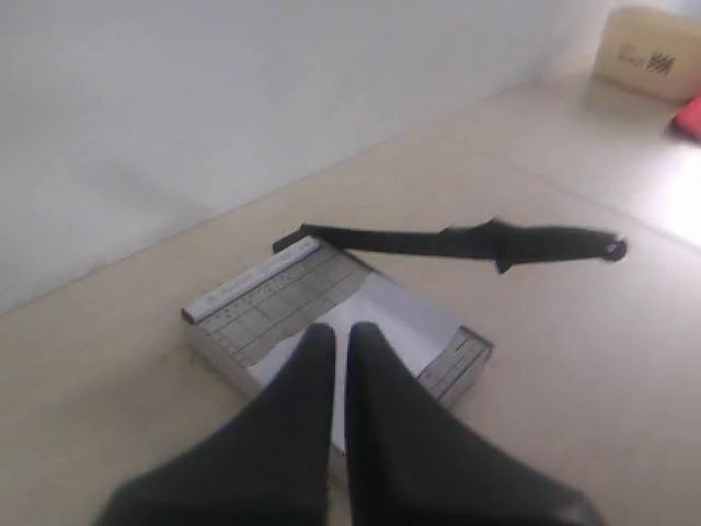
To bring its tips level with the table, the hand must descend 303 mm.
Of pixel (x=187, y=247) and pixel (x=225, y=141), pixel (x=225, y=141) is higher.
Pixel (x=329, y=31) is 198 mm above the table.
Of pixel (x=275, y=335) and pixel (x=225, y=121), pixel (x=225, y=121) is higher.
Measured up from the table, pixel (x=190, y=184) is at 62 mm.
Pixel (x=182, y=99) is 165 mm above the table.
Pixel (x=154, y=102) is 170 mm above the table.
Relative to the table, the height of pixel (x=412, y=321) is 37 mm.
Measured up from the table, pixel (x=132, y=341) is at 0 mm.
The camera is 400 mm above the table.
